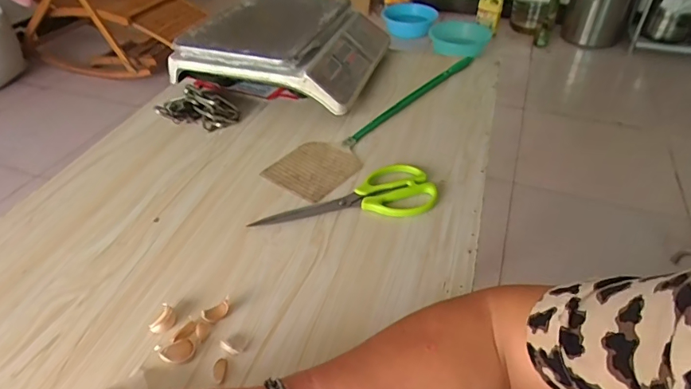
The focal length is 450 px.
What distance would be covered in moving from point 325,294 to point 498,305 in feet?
0.622

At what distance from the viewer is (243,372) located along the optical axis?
1.396 feet

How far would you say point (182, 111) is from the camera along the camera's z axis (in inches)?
29.21

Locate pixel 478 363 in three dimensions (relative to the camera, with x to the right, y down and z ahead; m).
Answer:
(0.105, 0.134, 0.360)

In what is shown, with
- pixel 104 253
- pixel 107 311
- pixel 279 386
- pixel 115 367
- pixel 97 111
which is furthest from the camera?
pixel 97 111

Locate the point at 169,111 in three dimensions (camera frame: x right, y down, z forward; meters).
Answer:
(-0.286, -0.134, 0.738)

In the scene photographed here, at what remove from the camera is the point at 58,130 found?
2194mm

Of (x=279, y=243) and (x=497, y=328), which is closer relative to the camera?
(x=497, y=328)

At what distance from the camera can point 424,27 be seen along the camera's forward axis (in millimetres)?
2388

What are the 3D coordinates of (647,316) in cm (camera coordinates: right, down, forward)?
(18.1, 7.3, 27.1)

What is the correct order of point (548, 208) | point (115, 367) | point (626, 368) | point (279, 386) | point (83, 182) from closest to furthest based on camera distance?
point (626, 368) → point (279, 386) → point (115, 367) → point (83, 182) → point (548, 208)

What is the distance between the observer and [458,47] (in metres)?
2.521

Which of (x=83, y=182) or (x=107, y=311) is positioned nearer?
(x=107, y=311)

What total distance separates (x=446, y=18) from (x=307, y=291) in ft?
6.771

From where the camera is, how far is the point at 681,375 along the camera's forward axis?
0.241 metres

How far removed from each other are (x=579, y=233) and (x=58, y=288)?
1.685 m

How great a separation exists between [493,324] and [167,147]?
547 millimetres

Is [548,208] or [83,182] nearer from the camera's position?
[83,182]

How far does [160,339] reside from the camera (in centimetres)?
44.7

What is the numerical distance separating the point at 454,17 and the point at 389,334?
2.236m

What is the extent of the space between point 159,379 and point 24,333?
15.8 cm

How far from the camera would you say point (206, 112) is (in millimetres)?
733

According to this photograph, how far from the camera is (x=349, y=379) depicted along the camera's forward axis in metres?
0.349
